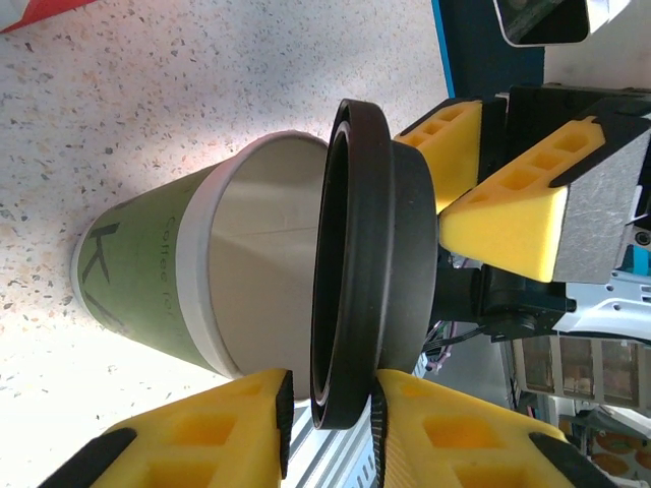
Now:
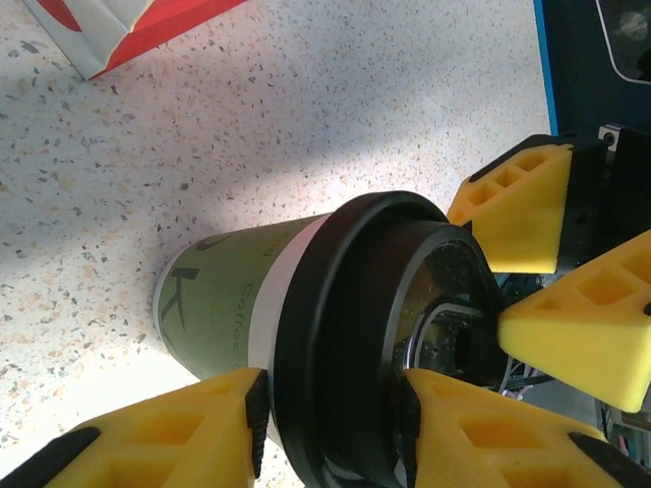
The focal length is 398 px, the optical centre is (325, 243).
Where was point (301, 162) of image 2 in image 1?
[226, 136]
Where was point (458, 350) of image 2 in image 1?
moved
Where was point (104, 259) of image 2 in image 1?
[24, 218]
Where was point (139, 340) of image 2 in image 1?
[66, 302]
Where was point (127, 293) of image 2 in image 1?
[51, 254]
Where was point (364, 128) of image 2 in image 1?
[285, 109]
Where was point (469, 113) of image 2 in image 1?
[381, 104]
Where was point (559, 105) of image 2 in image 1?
hidden
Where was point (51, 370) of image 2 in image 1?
out of view
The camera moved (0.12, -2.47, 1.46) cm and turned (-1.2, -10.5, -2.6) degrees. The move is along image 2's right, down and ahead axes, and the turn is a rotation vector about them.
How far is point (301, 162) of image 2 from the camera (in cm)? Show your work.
Same point in image 1: (226, 136)
Lens distortion: small
Corrected for the turn = (226, 136) rotated by (1.2, 10.5, 2.6) degrees = (305, 127)
Disparity in y = 127 - 162 = -35 px
Pixels from centre = 127 - 243 = -116 px
Depth = (focal length · move down - pixels from centre · move ahead) / disparity = (398 · (-2.47) - (-116) · 1.46) / (-35) = (-983.06 - (-169.36)) / (-35) = -813.7 / (-35) = 23.2 cm
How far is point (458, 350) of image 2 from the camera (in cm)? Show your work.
Same point in image 1: it moved, so can't triangulate
Estimated depth ≈ 12.2 cm
